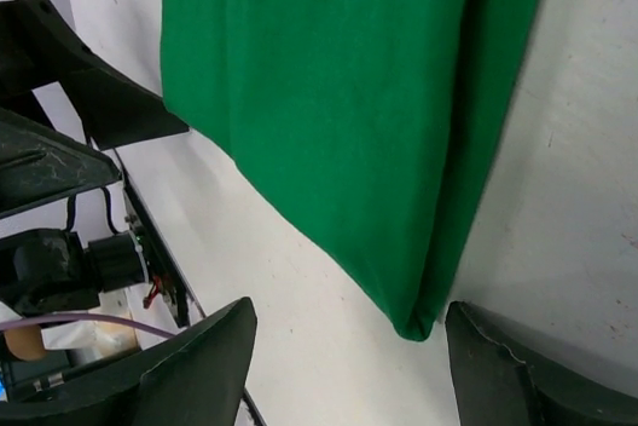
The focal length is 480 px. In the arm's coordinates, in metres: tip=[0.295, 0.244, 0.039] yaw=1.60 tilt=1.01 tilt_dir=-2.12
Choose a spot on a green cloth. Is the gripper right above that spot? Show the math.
Green cloth: pixel (351, 81)
Where the gripper would land: (378, 302)
Gap right in the image ≈ -0.009 m
Gap up in the image ≈ 0.068 m
Image right, in the arm's axes = (cos(yaw), sin(yaw)) = (cos(1.60), sin(1.60)) = (-0.029, 1.000)
Image up, in the arm's axes = (-sin(yaw), cos(yaw)) = (-1.000, -0.029)
Move = gap right × image right + gap up × image up = -0.009 × (-0.029, 1.000) + 0.068 × (-1.000, -0.029) = (-0.068, -0.011) m
Target = tip + move = (0.295, 0.244) + (-0.068, -0.011) = (0.227, 0.233) m
Length of the move = √((-0.068)² + (-0.011)²) = 0.069 m
Lined up (within 0.02 m)? 0.069 ≥ 0.02, so no
